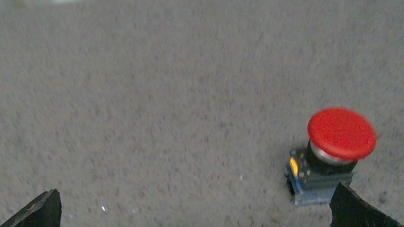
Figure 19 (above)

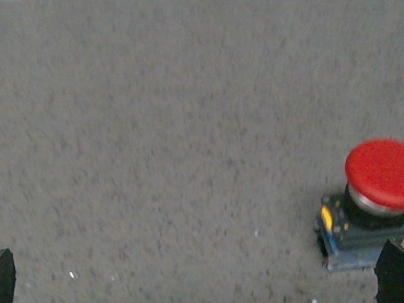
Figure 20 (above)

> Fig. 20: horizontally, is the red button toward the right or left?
Right
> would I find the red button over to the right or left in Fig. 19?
Right
